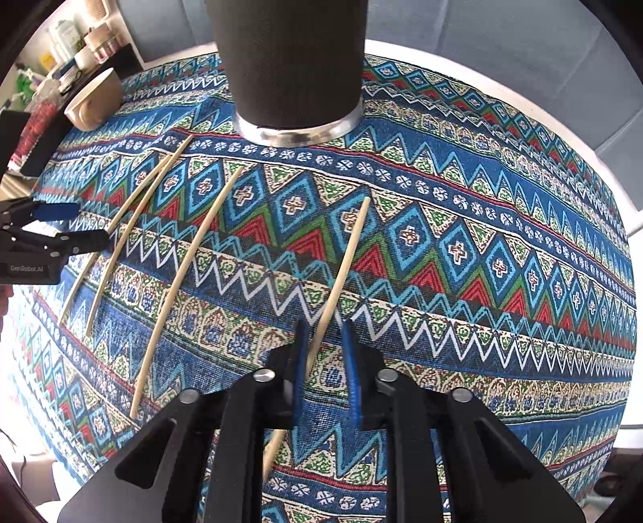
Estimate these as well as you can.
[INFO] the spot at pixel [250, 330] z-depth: 5 inches
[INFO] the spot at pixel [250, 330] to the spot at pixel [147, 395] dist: 4 inches
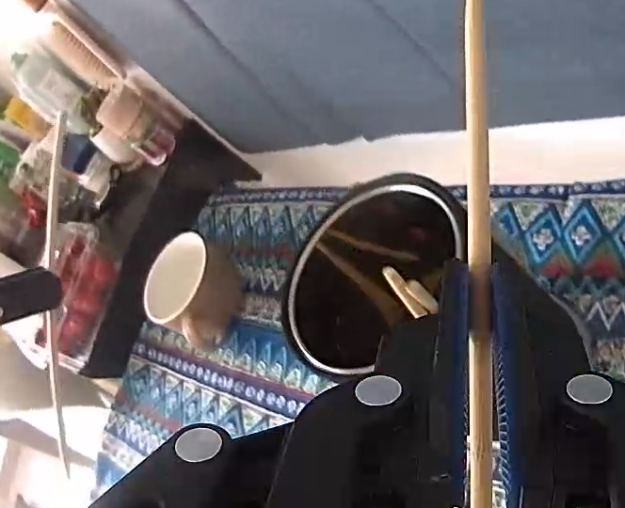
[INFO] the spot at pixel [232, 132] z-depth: 27 inches
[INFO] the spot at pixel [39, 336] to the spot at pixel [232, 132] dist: 13 inches
